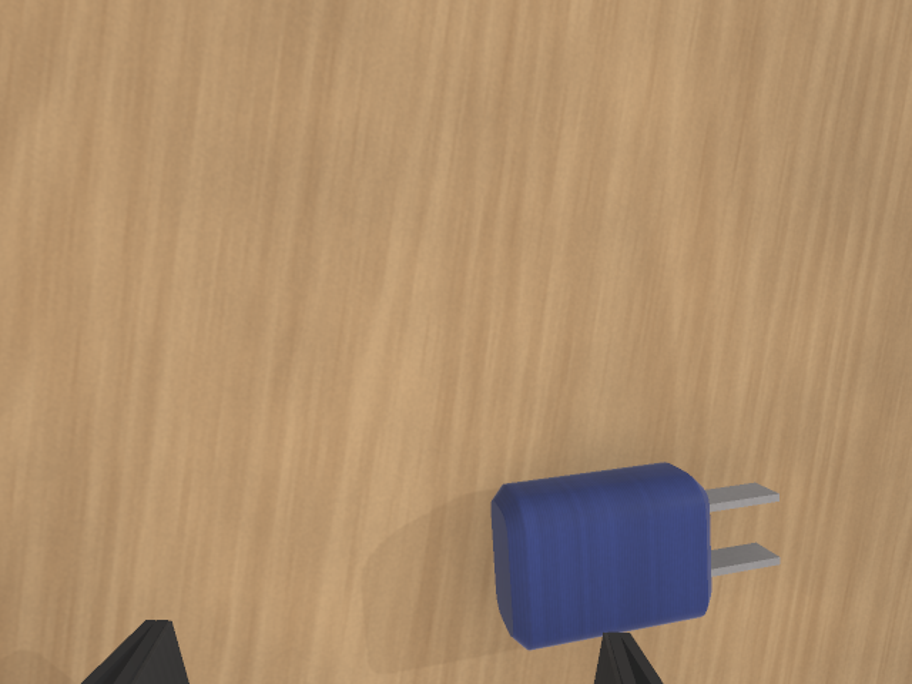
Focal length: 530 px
From the hand camera, give the charger's vertical offset from the gripper centerline. No need to be exact. Reply in plain English.
Answer: Looks like 8 millimeters up.
From the hand camera, give the spot at 94,577's vertical offset from the gripper centerline. No need to be exact. Reply in plain English.
Answer: Looks like 4 millimeters up.
From the hand camera, give the spot at 470,673's vertical offset from the gripper centerline. No need to be exact. Reply in plain English.
Answer: Looks like 25 millimeters down.
From the hand camera, give the spot at 535,100's vertical offset from the gripper centerline. No need to be exact. Reply in plain English.
Answer: Looks like 79 millimeters up.
Please report the left/right offset of the charger from the gripper. No need to be exact. Reply in plain English.
Answer: My estimate is 37 millimeters right.
Would the hand remain short of the charger following a 30 millimeters forward move along its axis? Write 1 for yes and 0 for no.
Answer: 0
